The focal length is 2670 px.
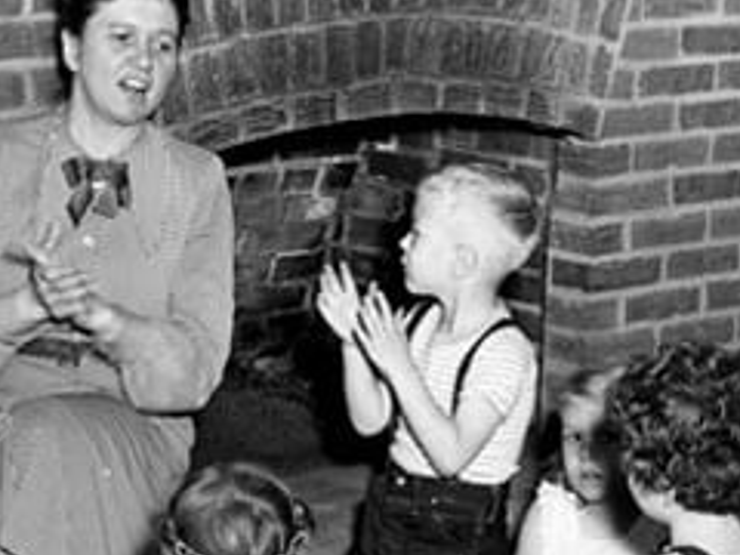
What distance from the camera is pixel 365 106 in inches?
230

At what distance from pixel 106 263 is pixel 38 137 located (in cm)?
26

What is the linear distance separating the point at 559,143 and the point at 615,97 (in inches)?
7.8

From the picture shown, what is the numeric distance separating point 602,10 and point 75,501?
2.19 metres

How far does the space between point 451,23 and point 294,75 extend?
512 millimetres

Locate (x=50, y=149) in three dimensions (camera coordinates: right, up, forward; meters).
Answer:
(-0.57, 0.23, 4.77)

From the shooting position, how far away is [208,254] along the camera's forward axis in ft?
15.8

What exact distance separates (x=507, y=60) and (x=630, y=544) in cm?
157

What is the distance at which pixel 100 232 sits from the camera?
474 centimetres

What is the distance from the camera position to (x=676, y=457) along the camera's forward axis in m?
3.90

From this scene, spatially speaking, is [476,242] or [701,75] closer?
[476,242]

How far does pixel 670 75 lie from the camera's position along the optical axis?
6.30m

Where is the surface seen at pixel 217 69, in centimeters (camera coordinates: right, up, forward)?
(-31, 42, 545)

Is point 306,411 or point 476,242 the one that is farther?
point 306,411

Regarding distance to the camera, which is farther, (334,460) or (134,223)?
(334,460)

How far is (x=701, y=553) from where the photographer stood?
3.86 m

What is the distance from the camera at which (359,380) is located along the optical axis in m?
4.80

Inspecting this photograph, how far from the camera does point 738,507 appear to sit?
3925 mm

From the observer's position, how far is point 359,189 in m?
6.92

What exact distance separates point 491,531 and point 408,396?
0.40m

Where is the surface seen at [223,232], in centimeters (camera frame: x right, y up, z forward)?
(-27, 8, 484)
